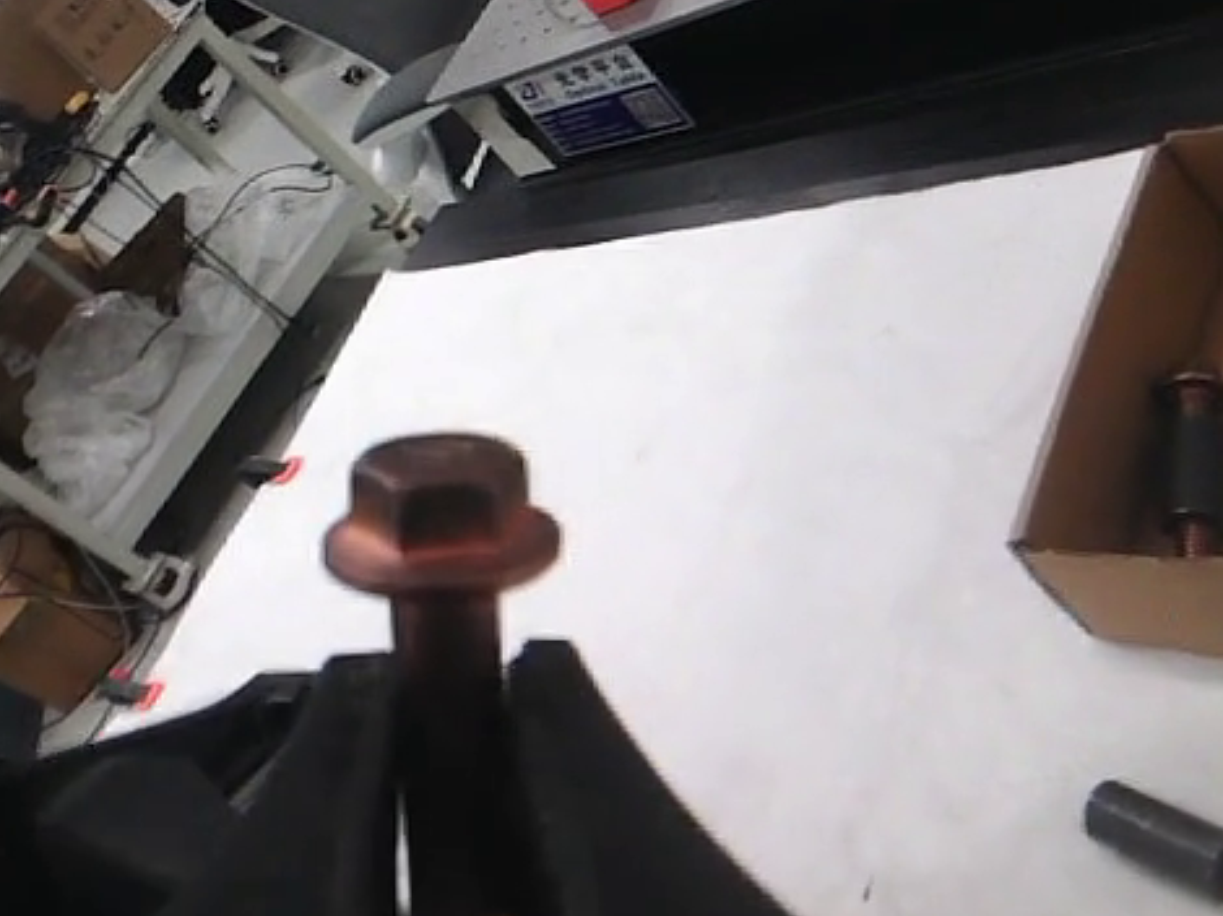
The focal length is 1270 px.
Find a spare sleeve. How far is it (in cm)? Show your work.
Pixel: (1167, 834)
Opposite edges: (1153, 872), (1181, 811)
Apparent size = √((1181 - 1153)² + (872 - 811)²) = 67 px
True size ≈ 1.6 cm
Distance = focal length · true size / apparent size = 1270 · 1.6 / 67 = 30.3 cm
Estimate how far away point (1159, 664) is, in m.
0.35
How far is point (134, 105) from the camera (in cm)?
224.6
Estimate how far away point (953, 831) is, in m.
0.36
